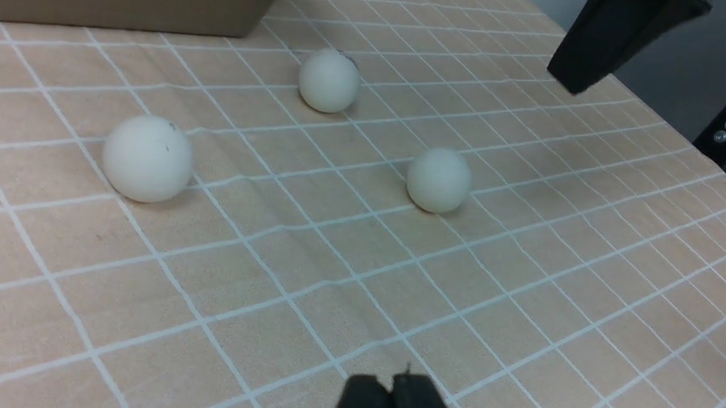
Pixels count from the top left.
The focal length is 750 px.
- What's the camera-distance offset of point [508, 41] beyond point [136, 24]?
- 32.3 cm
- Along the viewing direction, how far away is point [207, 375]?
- 29.2 cm
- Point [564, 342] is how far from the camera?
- 42.2 cm
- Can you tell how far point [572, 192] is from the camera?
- 57.5 cm
